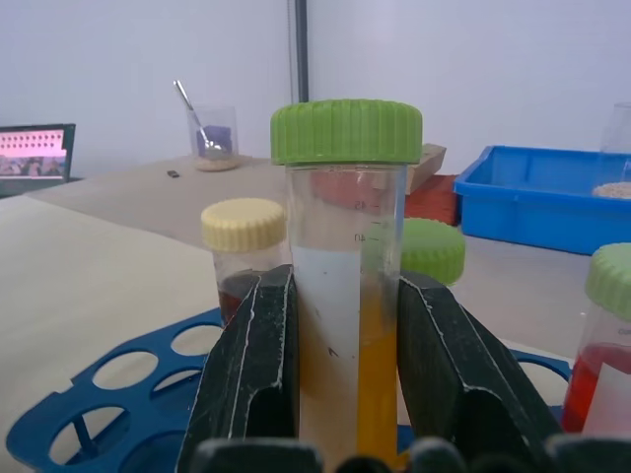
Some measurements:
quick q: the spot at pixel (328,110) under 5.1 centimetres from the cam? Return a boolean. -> False
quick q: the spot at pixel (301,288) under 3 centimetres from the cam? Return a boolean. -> False
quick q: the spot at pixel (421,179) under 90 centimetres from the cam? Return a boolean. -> True
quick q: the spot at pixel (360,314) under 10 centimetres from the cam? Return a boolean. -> True
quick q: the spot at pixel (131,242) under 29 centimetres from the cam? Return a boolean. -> False
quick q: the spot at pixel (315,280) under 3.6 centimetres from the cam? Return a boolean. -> False
